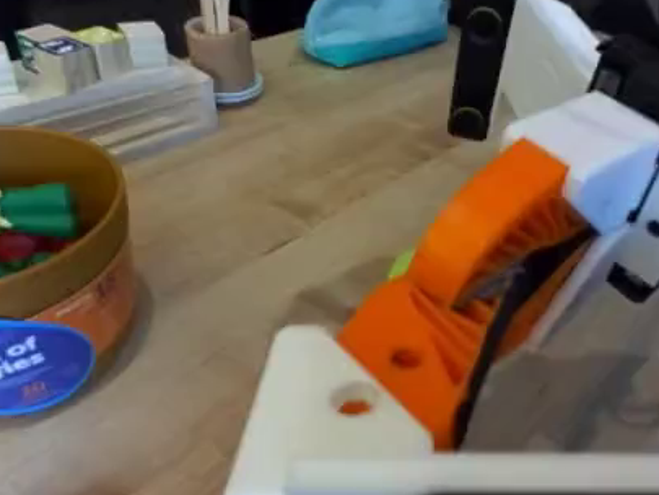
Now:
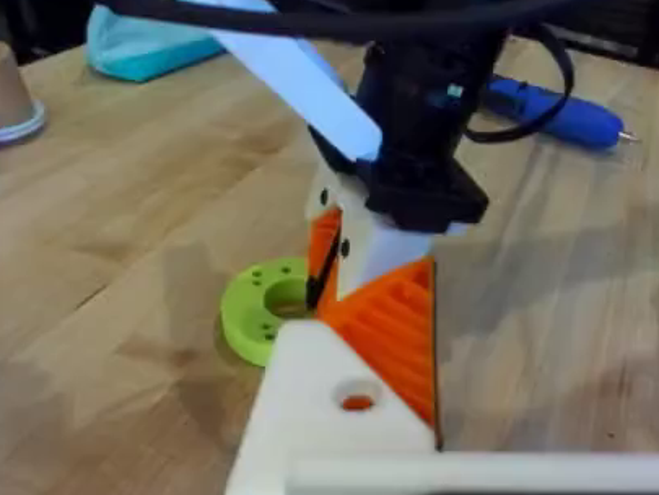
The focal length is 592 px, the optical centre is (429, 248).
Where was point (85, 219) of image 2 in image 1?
[283, 179]
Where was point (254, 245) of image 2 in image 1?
[422, 228]
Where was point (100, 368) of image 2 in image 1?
[280, 308]
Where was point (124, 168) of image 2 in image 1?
[320, 141]
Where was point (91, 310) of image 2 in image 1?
[279, 257]
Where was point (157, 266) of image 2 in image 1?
[336, 230]
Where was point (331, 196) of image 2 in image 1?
hidden
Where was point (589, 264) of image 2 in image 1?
out of view
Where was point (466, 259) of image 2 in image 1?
hidden
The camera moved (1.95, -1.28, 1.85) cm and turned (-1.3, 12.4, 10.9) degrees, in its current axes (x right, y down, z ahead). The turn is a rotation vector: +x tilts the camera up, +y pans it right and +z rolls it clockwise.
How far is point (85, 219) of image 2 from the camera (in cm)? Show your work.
Same point in image 1: (283, 179)
Lens distortion: small
With the camera's turn undone = (283, 179) rotated by (1.3, -12.4, -10.9) degrees = (124, 203)
Shift in x = 124 - 85 = 39 px
Pixels from centre = 124 - 429 = -305 px
Depth = (focal length * move right - pixels from centre * move ahead) / shift = (592 * 1.95 - (-305) * 1.85) / 39 = (1154.4 - (-564.25)) / 39 = 1718.65 / 39 = 44.1 cm
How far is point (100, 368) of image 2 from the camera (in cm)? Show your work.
Same point in image 1: (280, 308)
Lens distortion: small
With the camera's turn undone = (280, 308) rotated by (1.3, -12.4, -10.9) degrees = (149, 341)
Shift in x = 149 - 100 = 49 px
Pixels from centre = 149 - 429 = -280 px
Depth = (focal length * move right - pixels from centre * move ahead) / shift = (592 * 1.95 - (-280) * 1.85) / 49 = (1154.4 - (-518)) / 49 = 1672.4 / 49 = 34.1 cm
